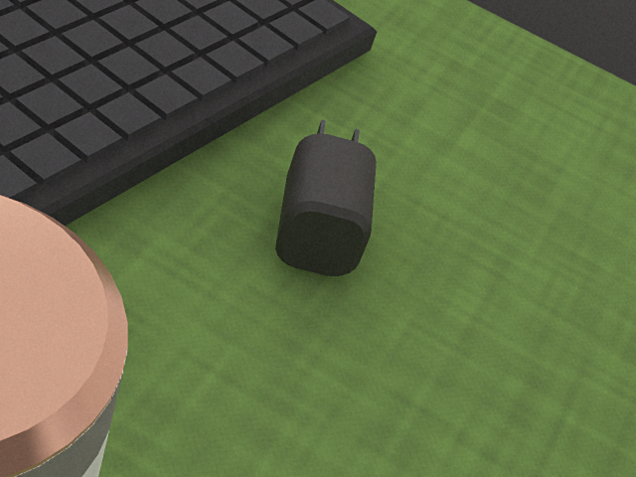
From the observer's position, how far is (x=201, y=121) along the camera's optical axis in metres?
0.41

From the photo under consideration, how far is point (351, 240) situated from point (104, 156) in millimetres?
88

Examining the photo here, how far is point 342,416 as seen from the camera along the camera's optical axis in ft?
1.15

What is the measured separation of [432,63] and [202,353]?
0.20 m

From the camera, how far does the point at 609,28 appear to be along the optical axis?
2173mm

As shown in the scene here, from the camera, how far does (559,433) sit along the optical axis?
370mm

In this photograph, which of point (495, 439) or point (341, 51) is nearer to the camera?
point (495, 439)

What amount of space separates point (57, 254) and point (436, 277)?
221 millimetres

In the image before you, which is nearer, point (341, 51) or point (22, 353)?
point (22, 353)

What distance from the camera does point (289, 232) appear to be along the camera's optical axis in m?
0.38

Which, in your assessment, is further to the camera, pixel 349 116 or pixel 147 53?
pixel 349 116

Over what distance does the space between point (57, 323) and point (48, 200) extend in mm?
177

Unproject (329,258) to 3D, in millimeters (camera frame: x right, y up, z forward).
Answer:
(4, -7, 383)

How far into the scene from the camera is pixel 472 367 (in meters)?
0.38

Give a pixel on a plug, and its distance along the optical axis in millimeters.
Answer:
(327, 205), 370 millimeters

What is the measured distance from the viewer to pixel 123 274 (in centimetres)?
36.9

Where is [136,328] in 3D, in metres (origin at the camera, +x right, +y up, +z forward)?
(-0.056, -0.028, 0.355)

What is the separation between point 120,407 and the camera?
33.3 centimetres
